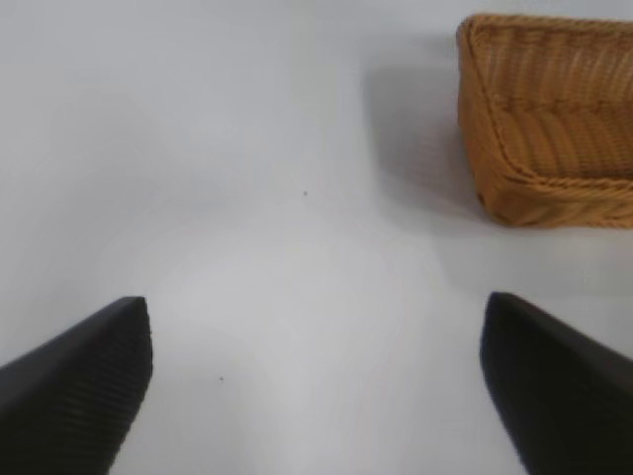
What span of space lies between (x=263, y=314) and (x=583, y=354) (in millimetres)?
307

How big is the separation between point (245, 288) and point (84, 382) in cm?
29.9

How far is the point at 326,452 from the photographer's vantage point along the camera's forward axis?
0.33 metres

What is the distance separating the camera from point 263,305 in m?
0.38

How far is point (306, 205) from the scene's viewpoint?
0.44 metres

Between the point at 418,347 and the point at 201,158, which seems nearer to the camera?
the point at 418,347

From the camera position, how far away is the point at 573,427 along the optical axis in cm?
8.7

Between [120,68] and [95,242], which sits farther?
[120,68]

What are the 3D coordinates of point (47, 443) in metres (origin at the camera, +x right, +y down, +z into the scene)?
(-0.043, 0.034, 0.080)

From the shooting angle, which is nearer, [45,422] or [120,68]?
[45,422]

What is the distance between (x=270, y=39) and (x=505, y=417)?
0.51 metres

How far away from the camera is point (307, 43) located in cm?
55.5

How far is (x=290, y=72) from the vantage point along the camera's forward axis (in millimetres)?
528

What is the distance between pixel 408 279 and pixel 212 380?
16.8 cm

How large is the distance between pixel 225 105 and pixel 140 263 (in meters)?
0.18

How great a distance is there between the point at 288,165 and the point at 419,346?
19.5 cm

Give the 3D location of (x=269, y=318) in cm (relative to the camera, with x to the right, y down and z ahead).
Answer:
(-3.9, 6.9, 37.8)

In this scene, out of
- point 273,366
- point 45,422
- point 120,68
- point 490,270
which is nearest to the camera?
point 45,422

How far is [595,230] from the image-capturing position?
0.45 m

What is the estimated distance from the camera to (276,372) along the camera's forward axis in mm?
356

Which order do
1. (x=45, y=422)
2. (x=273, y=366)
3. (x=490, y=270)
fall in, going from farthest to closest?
(x=490, y=270) > (x=273, y=366) > (x=45, y=422)

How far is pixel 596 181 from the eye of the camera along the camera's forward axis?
362 mm

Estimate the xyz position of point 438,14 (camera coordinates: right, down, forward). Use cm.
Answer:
(13.6, -24.7, 60.4)
